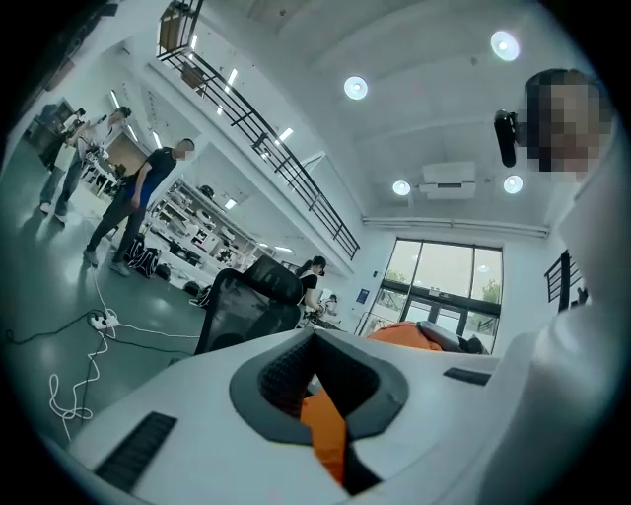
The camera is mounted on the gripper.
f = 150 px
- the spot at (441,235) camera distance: 3.84 m.
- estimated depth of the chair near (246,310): 0.64 m.
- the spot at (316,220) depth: 3.68 m.
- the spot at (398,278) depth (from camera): 4.23 m.
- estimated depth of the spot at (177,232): 2.08 m.
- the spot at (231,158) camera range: 2.21 m.
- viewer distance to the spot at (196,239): 5.66 m.
